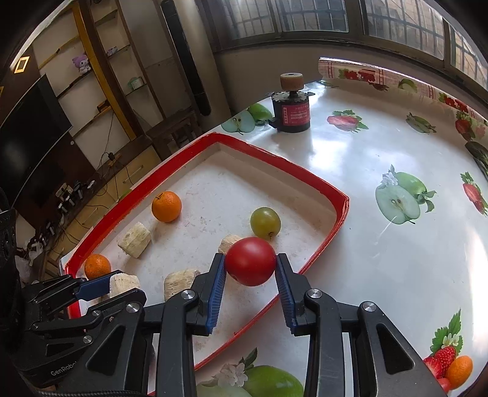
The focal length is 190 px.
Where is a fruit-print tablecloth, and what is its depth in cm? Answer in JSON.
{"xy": [396, 214], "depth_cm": 15.1}
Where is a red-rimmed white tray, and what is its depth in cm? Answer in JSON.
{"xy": [307, 180], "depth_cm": 17.1}
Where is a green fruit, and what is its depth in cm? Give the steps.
Position in the image: (265, 222)
Edges: (250, 217), (280, 229)
Apparent span = sqrt((280 - 250)^2 + (229 - 217)^2) = 32 px
Physical span: about 2.7 cm
Depth = focal length * physical span / apparent span = 190 * 2.7 / 32 = 16.0 cm
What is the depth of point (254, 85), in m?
1.500
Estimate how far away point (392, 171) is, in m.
0.183
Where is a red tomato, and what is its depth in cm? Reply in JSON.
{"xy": [250, 261], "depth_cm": 10.6}
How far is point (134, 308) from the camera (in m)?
0.063
